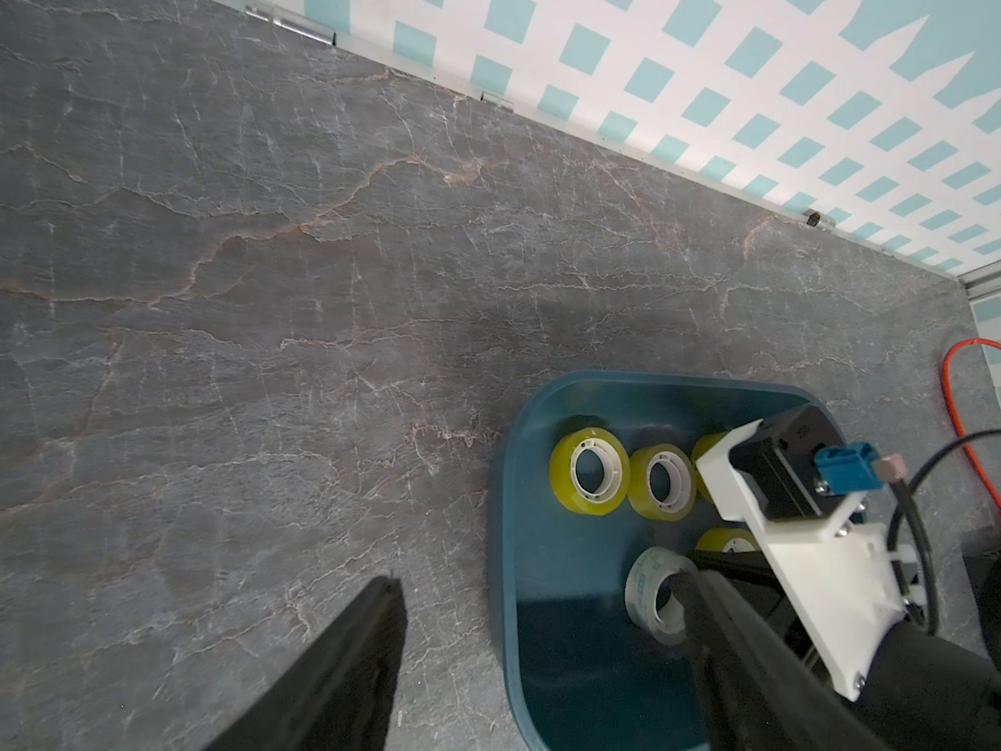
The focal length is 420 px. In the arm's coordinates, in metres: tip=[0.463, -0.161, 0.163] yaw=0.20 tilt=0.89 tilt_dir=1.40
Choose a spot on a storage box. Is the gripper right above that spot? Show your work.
Storage box: pixel (509, 552)
Where the gripper would land: (426, 557)
Error right in the picture ~ 0.023 m
Error up in the picture ~ 0.006 m
Picture right, in the arm's axes = (cos(yaw), sin(yaw)) = (cos(0.20), sin(0.20)) = (0.980, 0.199)
Picture up, in the arm's axes = (-sin(yaw), cos(yaw)) = (-0.199, 0.980)
Move = error right * picture right + error up * picture up = 0.023 * (0.980, 0.199) + 0.006 * (-0.199, 0.980) = (0.021, 0.010) m
New position = tip + move = (0.463, -0.161) + (0.021, 0.010) = (0.484, -0.151) m
Distance to move = sqrt(0.021**2 + 0.010**2) = 0.023 m
Lined up (within 0.02 m)? 0.023 >= 0.02, so no
